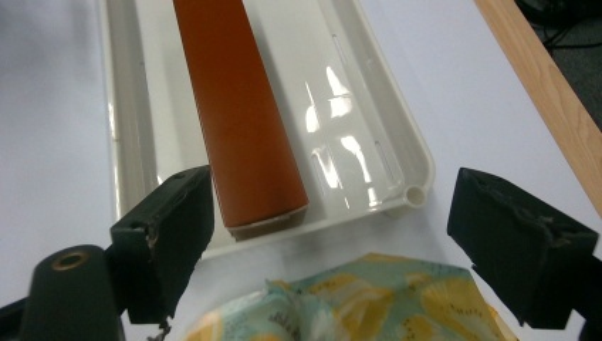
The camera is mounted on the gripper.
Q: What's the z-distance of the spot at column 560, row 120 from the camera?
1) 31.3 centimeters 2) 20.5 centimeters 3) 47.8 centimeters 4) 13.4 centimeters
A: 1)
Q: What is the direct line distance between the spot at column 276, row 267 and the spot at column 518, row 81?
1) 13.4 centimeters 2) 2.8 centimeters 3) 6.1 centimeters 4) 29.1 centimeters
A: 4)
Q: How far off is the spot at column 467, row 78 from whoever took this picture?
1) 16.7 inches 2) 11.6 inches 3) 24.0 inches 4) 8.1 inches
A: 2)
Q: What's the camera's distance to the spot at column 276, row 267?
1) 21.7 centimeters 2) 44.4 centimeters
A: 1)
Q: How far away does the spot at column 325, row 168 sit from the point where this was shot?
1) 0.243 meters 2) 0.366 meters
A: 1)
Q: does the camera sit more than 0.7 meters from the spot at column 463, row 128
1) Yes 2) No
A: 2)
